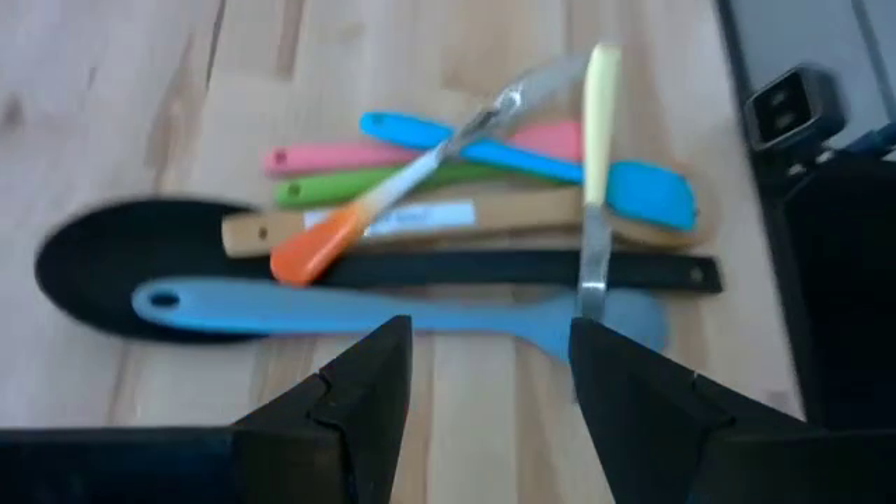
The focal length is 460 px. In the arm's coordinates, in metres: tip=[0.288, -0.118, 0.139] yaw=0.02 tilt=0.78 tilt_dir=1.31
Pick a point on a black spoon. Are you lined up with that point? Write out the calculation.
Black spoon: pixel (107, 266)
Going straight down, the gripper lands at: (399, 393)
Error right in the image: about -0.134 m
Error up in the image: about 0.046 m
Image right, in the arm's axes = (cos(yaw), sin(yaw)) = (cos(0.02), sin(0.02)) = (1.000, 0.020)
Image up, in the arm's axes = (-sin(yaw), cos(yaw)) = (-0.020, 1.000)
Move = error right * image right + error up * image up = -0.134 * (1.000, 0.020) + 0.046 * (-0.020, 1.000) = (-0.135, 0.043) m
Goal = tip + move = (0.288, -0.118) + (-0.135, 0.043) = (0.153, -0.075) m
Length of the move = sqrt((-0.135)^2 + 0.043^2) = 0.142 m
Lined up (within 0.02 m)? 0.142 >= 0.02, so no
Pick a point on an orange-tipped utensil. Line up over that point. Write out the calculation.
Orange-tipped utensil: pixel (310, 252)
Going straight down, the gripper lands at: (399, 393)
Error right in the image: about -0.051 m
Error up in the image: about 0.063 m
Image right, in the arm's axes = (cos(yaw), sin(yaw)) = (cos(0.02), sin(0.02)) = (1.000, 0.020)
Image up, in the arm's axes = (-sin(yaw), cos(yaw)) = (-0.020, 1.000)
Move = error right * image right + error up * image up = -0.051 * (1.000, 0.020) + 0.063 * (-0.020, 1.000) = (-0.052, 0.062) m
Goal = tip + move = (0.288, -0.118) + (-0.052, 0.062) = (0.236, -0.056) m
Length of the move = sqrt((-0.052)^2 + 0.062^2) = 0.081 m
Lined up before moving (within 0.02 m)? 0.081 >= 0.02, so no
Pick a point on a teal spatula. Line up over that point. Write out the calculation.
Teal spatula: pixel (644, 189)
Going straight down, the gripper lands at: (399, 393)
Error right in the image: about 0.143 m
Error up in the image: about 0.123 m
Image right, in the arm's axes = (cos(yaw), sin(yaw)) = (cos(0.02), sin(0.02)) = (1.000, 0.020)
Image up, in the arm's axes = (-sin(yaw), cos(yaw)) = (-0.020, 1.000)
Move = error right * image right + error up * image up = 0.143 * (1.000, 0.020) + 0.123 * (-0.020, 1.000) = (0.141, 0.126) m
Goal = tip + move = (0.288, -0.118) + (0.141, 0.126) = (0.429, 0.008) m
Length of the move = sqrt(0.141^2 + 0.126^2) = 0.189 m
Lined up before moving (within 0.02 m)? 0.189 >= 0.02, so no
